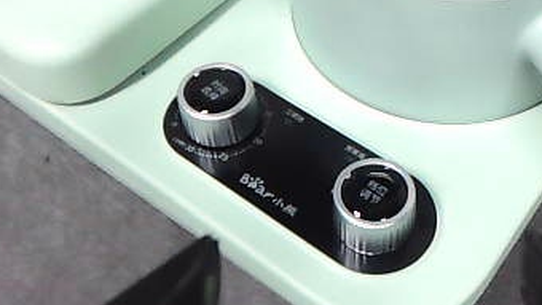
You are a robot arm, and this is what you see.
In this image, how far are the gripper's fingertips from the small steamer at pixel (x=461, y=10)?
A) 2.6 inches
B) 4.1 inches
C) 6.4 inches
Answer:
C
